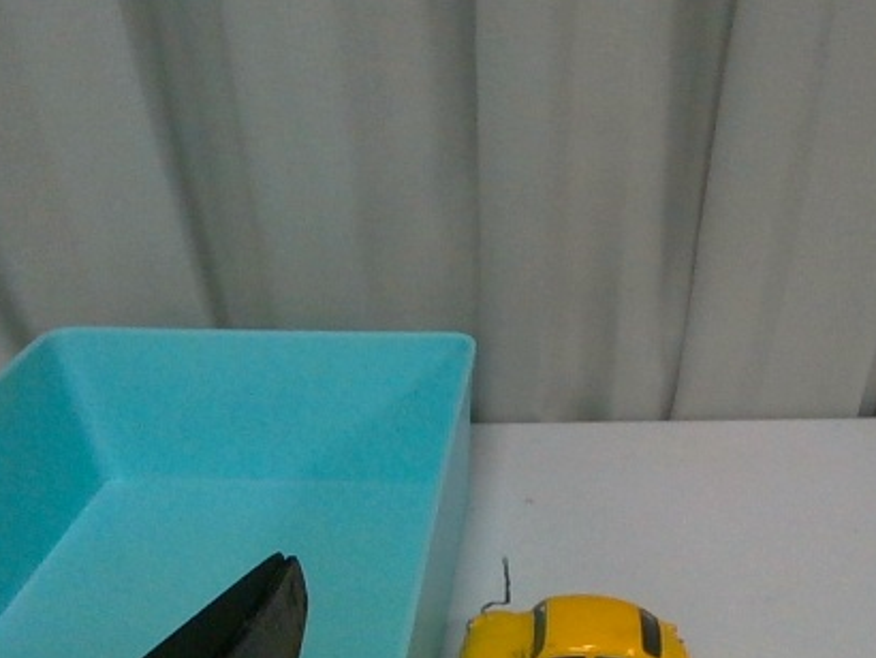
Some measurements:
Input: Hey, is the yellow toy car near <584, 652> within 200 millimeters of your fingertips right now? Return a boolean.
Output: False
